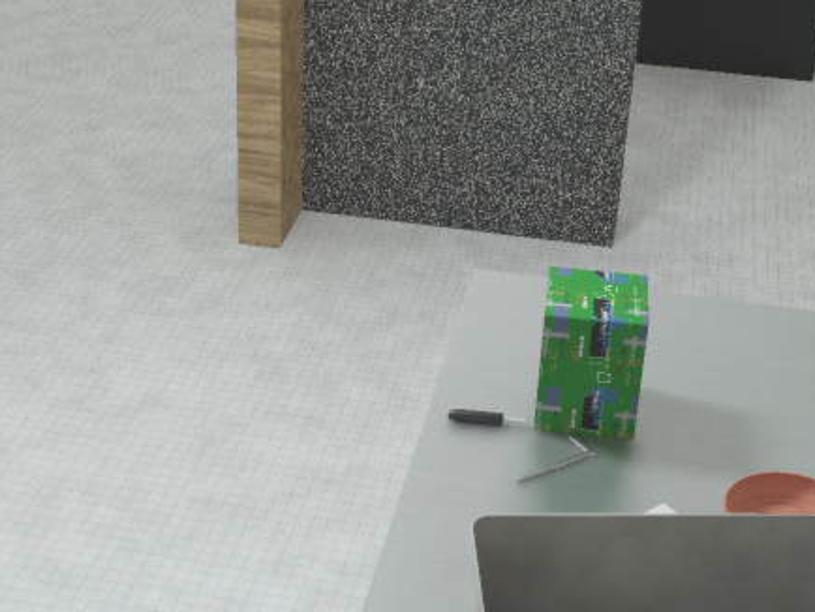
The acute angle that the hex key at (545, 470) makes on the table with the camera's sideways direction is 33°.
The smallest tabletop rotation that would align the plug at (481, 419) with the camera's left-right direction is 6°.
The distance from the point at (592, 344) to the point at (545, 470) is 9.3cm.
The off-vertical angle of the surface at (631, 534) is 0°.
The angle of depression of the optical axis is 30°.
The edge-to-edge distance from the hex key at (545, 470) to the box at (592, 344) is 0.5cm.
